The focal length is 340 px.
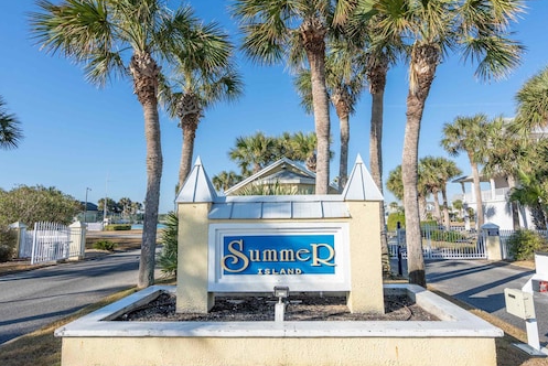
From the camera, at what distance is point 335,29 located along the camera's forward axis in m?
9.77

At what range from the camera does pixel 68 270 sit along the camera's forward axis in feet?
45.6

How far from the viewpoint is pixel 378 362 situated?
3498 millimetres

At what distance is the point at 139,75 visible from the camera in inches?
339

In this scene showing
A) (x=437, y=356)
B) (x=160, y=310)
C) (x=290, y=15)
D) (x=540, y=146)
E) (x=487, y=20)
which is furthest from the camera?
(x=540, y=146)

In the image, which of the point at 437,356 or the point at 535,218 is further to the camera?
the point at 535,218

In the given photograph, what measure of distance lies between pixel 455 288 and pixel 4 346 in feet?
34.5

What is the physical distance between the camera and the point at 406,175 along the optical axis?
8.13m

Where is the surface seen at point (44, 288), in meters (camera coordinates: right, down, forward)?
(-6.58, 3.01, 9.97)

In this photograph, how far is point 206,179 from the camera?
5114 mm

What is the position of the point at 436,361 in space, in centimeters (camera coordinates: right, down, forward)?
(166, 182, 349)

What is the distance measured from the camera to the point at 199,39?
31.8ft

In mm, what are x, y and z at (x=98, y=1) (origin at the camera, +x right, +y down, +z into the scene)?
(-4085, -4234, 7803)

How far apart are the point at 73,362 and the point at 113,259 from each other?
52.9ft

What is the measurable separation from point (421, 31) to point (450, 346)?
696 centimetres

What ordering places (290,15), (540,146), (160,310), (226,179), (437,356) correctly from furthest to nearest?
(226,179) → (540,146) → (290,15) → (160,310) → (437,356)

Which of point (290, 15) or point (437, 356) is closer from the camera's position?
point (437, 356)

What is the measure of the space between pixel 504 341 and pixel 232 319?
12.6 feet

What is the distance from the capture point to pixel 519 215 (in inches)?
1010

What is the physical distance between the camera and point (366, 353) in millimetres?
3515

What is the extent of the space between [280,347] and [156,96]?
291 inches

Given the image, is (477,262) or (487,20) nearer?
(487,20)

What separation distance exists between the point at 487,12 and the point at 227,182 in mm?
31060
